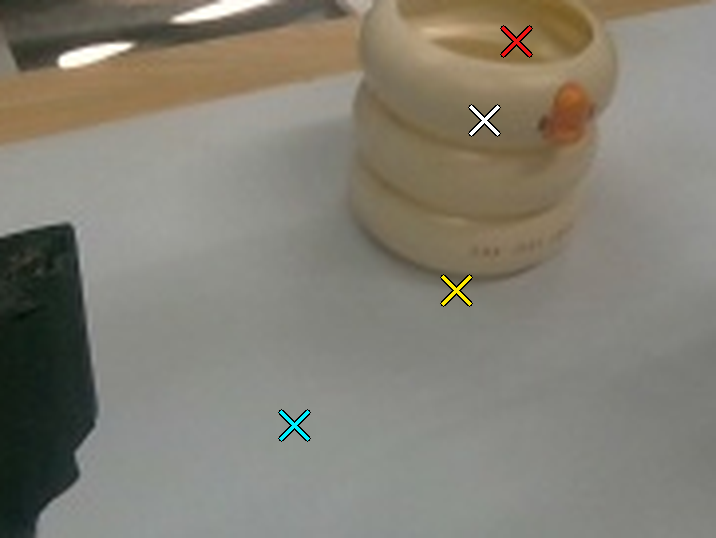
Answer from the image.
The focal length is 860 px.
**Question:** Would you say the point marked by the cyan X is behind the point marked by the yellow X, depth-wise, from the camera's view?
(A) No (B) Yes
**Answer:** (A) No

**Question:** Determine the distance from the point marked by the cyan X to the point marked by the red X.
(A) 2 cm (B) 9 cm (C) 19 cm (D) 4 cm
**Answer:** (C) 19 cm

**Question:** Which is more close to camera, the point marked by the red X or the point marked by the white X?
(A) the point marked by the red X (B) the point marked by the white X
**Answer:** (B) the point marked by the white X

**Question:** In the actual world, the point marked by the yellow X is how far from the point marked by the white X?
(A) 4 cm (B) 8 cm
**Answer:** (B) 8 cm

